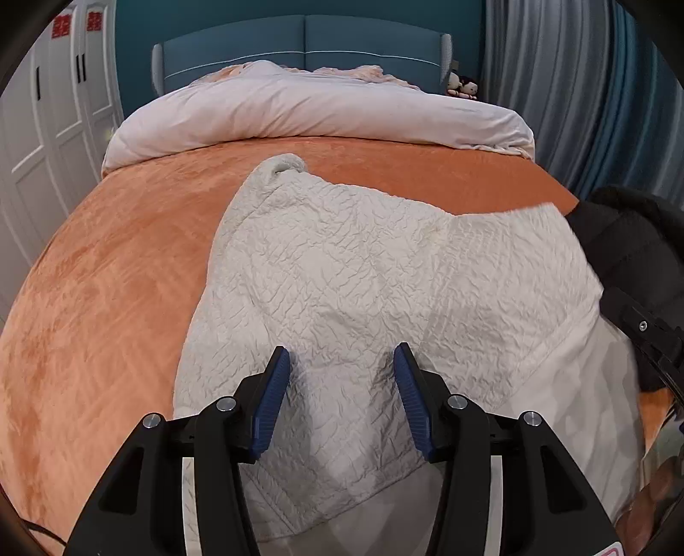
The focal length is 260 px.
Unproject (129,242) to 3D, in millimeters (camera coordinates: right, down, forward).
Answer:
(-401, -84, 372)

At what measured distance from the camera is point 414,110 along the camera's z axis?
2.201ft

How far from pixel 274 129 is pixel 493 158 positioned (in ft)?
2.446

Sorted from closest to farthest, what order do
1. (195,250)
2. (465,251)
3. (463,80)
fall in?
(465,251)
(195,250)
(463,80)

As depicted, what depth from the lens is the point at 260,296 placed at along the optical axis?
5.61 inches

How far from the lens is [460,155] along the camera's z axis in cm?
71.2

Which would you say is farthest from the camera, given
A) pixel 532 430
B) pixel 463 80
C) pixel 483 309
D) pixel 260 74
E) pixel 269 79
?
pixel 463 80

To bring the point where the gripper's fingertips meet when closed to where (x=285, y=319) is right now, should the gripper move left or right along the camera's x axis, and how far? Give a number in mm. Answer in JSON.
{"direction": "left", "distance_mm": 29}

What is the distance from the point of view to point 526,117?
3.733ft

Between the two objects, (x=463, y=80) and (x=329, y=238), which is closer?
(x=329, y=238)

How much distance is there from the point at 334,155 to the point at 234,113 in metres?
0.378

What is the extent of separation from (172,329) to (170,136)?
78.0cm

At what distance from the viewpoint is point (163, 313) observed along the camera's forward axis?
10.95 inches

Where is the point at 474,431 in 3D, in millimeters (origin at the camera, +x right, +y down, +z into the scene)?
(37, 41, 60)

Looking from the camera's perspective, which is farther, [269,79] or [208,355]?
[269,79]

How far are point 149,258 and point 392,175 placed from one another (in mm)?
508

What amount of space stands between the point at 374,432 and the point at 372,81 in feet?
4.634

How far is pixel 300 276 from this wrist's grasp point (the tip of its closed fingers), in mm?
49

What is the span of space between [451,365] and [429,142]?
0.838m

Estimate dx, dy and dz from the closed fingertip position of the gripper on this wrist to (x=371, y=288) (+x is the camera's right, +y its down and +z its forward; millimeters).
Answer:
(15, -34, 8)

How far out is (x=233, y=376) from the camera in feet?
0.390

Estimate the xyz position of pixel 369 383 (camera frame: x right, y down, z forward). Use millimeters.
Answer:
(12, 44, 115)

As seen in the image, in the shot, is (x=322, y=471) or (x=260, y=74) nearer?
(x=322, y=471)

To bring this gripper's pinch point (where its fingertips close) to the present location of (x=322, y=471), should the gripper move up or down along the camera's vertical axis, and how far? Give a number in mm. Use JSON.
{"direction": "down", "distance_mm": 44}

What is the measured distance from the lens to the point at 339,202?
166 mm

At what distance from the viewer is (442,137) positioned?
2.399ft

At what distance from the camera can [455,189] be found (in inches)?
20.77
